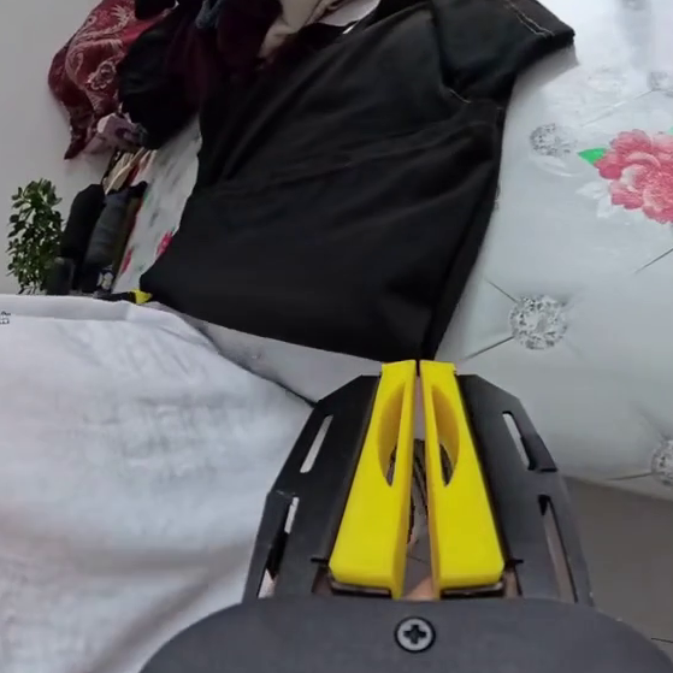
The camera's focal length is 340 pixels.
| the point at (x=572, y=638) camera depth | 0.029 m |
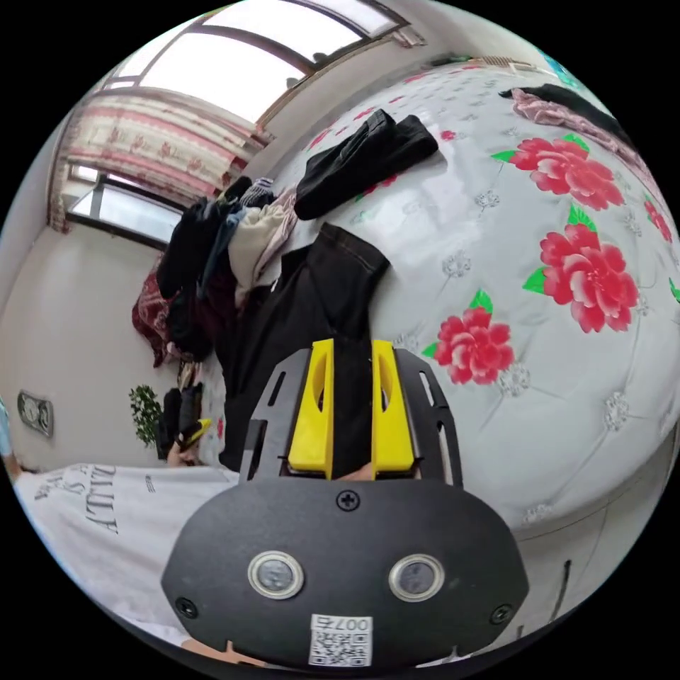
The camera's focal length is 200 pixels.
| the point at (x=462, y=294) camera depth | 0.219 m |
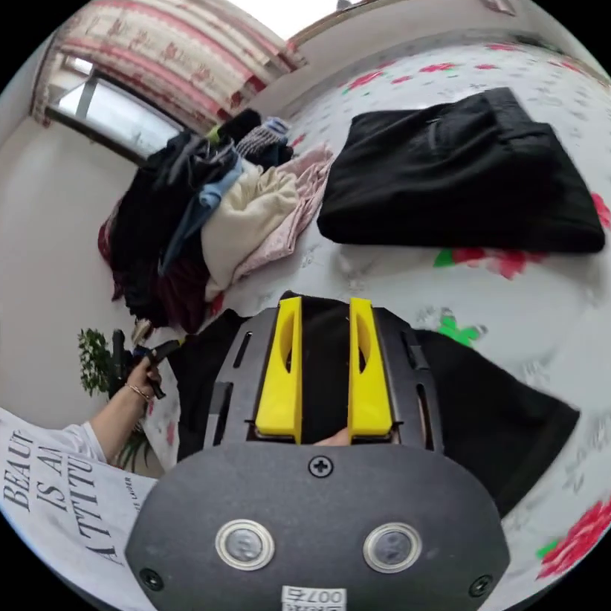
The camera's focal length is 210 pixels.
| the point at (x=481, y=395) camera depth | 0.157 m |
